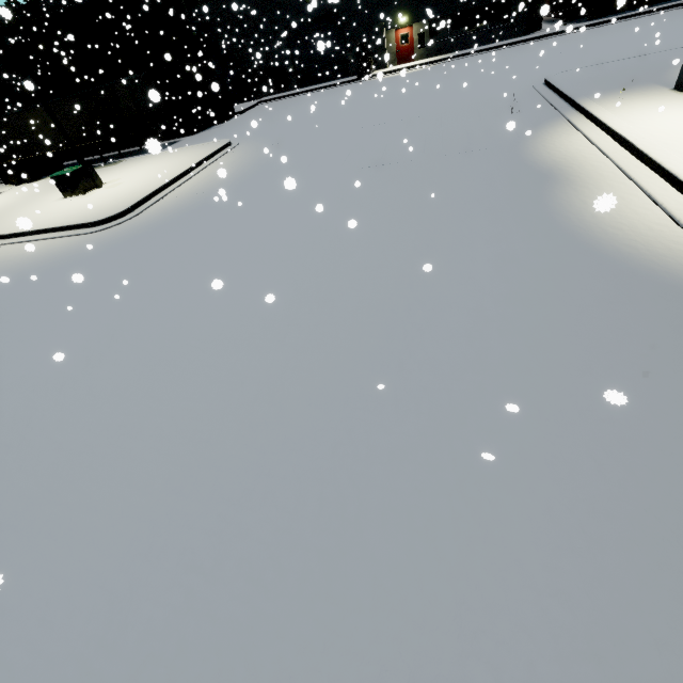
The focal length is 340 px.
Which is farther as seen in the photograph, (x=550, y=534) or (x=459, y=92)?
(x=459, y=92)

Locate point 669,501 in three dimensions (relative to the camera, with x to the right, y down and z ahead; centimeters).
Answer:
(275, 134, 287)

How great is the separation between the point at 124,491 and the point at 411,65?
34606mm

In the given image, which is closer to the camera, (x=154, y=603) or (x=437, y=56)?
(x=154, y=603)

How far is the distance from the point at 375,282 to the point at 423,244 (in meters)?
1.47

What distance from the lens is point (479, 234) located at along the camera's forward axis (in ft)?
21.9

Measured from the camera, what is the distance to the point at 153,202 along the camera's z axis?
1333 centimetres

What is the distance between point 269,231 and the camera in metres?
8.97

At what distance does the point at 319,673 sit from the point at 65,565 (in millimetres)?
2859

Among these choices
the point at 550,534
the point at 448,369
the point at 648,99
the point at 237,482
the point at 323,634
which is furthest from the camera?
the point at 648,99

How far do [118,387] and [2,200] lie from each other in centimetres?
2361

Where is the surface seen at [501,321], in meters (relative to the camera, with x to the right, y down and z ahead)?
(2.24, -0.28, 4.80)

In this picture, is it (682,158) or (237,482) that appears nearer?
(237,482)

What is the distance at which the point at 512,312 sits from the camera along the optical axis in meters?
4.89

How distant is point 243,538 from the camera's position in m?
3.35

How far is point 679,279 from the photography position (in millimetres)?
4707

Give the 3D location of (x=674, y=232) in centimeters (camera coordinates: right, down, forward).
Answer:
(537, -176, 550)

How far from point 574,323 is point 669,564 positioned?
277 cm

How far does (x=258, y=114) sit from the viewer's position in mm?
26547

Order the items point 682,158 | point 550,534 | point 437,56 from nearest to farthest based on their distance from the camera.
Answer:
1. point 550,534
2. point 682,158
3. point 437,56

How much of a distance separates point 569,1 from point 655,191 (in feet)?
130

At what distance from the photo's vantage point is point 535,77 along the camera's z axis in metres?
16.1

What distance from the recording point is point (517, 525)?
2.97 metres
